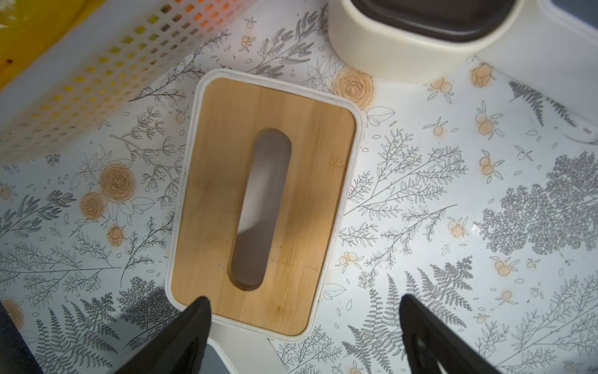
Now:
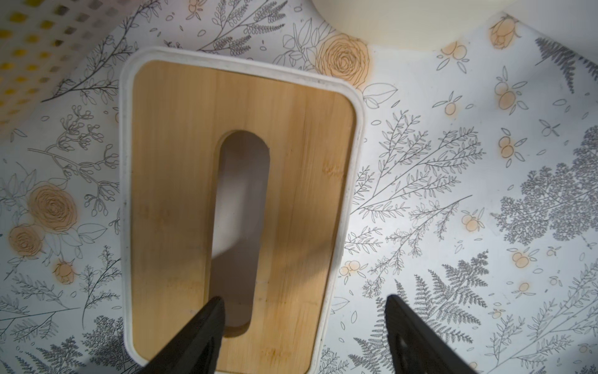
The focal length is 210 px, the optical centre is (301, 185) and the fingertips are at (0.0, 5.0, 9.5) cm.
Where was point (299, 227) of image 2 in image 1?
[308, 204]
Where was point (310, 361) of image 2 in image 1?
[307, 321]
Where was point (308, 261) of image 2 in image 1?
[313, 233]
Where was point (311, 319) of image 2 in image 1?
[311, 283]
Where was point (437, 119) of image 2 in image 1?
[427, 138]
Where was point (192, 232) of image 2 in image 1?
[228, 200]
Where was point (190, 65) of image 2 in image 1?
[244, 82]
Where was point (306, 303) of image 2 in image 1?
[309, 268]
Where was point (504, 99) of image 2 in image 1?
[483, 127]
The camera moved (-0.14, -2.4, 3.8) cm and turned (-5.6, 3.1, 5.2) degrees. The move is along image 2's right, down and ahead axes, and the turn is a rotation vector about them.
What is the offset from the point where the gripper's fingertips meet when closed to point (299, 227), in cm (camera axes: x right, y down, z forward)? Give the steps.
Match in image 1: (308, 204)
Lens distortion: small
Without the rotation = (308, 204) rotated by (5.6, -3.1, -5.2) degrees = (297, 183)
Shift in y = 183 - 227 = -44 px
Pixels from centre = 183 - 185 = -2 px
Depth = (focal length × move down - pixels from centre × move ahead) / shift = (210 × (-2.4) - (-2) × 3.8) / (-44) = (-504 - (-7.6)) / (-44) = -496.4 / (-44) = 11.3 cm
Right of the camera ≈ -0.1 cm
Down from the camera ≈ 2.1 cm
From the fingertips = (right, down, depth) - fingertips = (-0.1, 2.1, 11.3) - (0.0, 5.0, 9.5) = (-0.1, -2.9, 1.8) cm
Would closing now pinch that exact spot? no
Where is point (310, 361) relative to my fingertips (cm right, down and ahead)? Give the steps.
Match in image 1: (307, 321)
Lens distortion: small
Without the rotation = (307, 321) rotated by (5.6, -3.1, -5.2) degrees = (306, 293)
Shift in y = 293 - 361 = -68 px
Pixels from centre = 293 - 185 = 108 px
Depth = (focal length × move down - pixels from centre × move ahead) / shift = (210 × (-2.4) - 108 × 3.8) / (-68) = (-504 - 410.4) / (-68) = -914.4 / (-68) = 13.4 cm
Right of the camera ≈ 0.5 cm
Down from the camera ≈ 10.5 cm
From the fingertips = (right, down, depth) - fingertips = (0.5, 10.5, 13.4) - (0.0, 5.0, 9.5) = (0.5, 5.5, 3.9) cm
Would closing now pinch that exact spot? no
